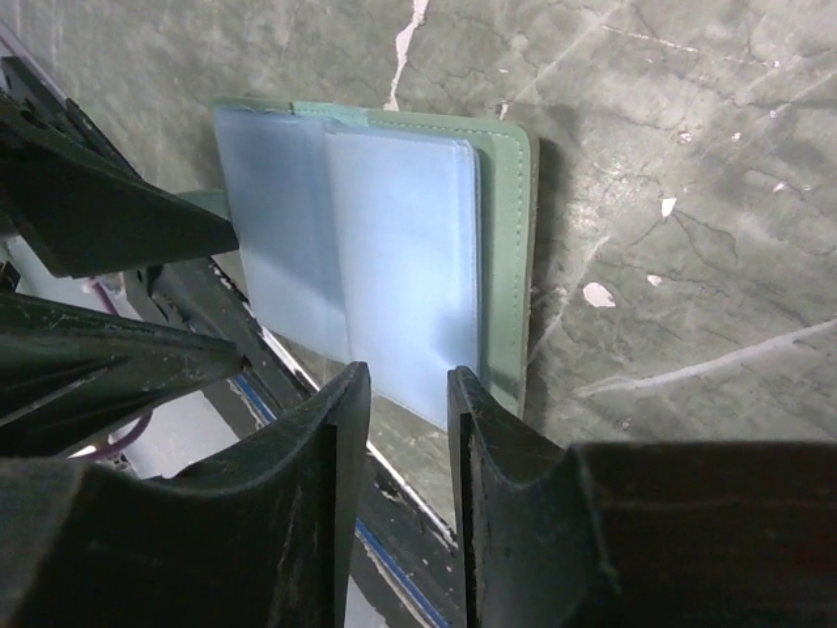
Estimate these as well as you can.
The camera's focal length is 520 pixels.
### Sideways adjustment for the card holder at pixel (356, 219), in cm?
Left by 2.0 cm.

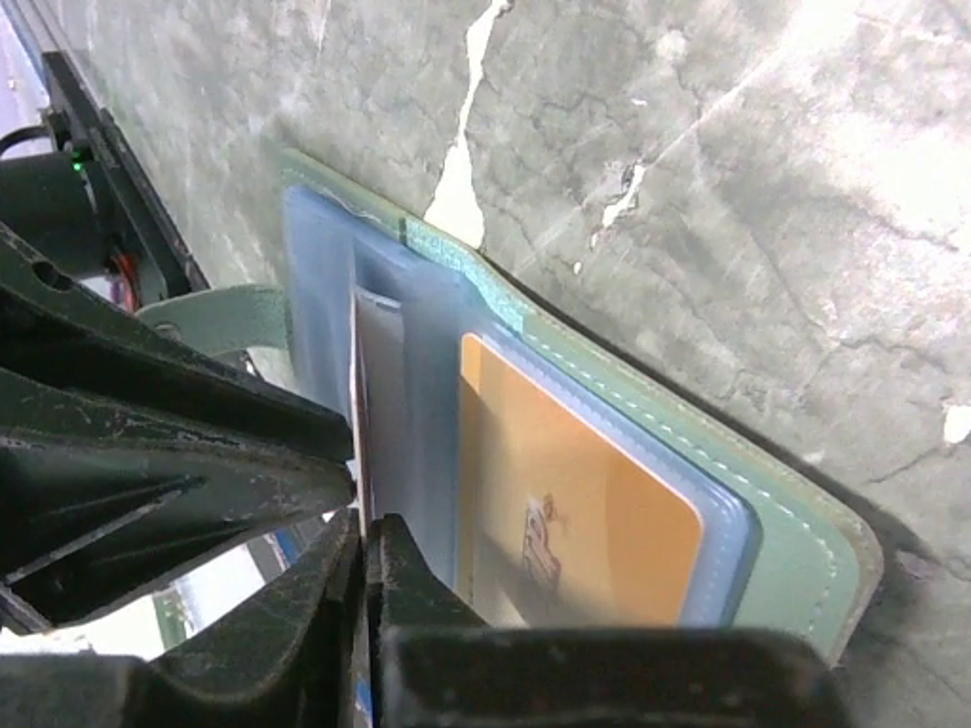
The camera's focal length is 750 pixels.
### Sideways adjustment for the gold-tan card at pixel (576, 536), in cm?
Right by 3.1 cm.

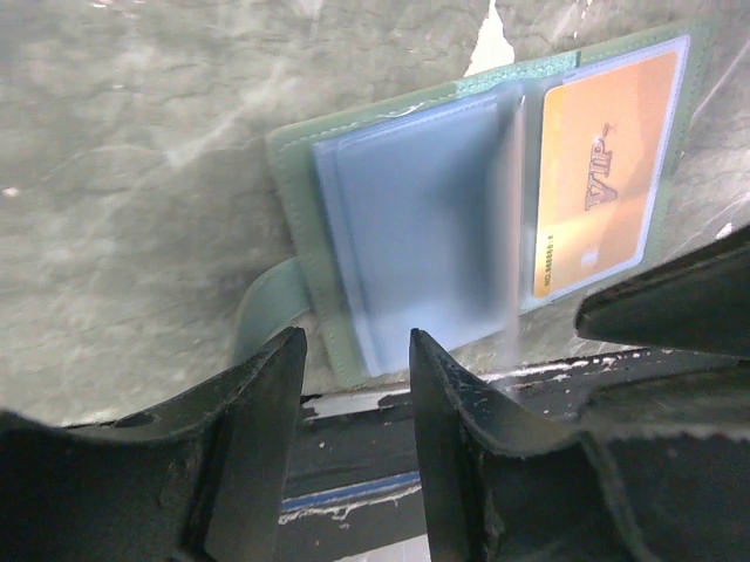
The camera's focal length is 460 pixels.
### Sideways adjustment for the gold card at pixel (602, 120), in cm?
Right by 8.0 cm.

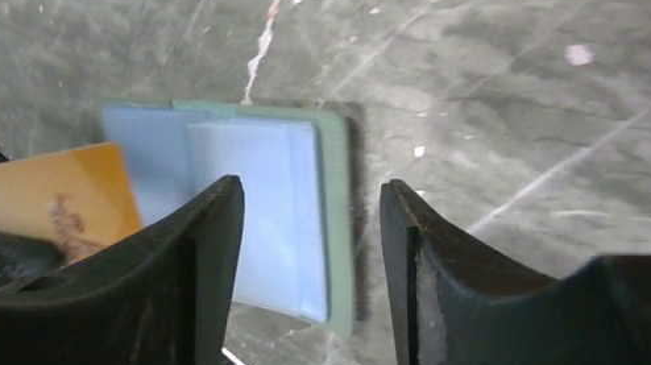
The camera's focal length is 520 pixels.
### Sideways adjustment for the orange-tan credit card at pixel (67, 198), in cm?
Left by 10.2 cm.

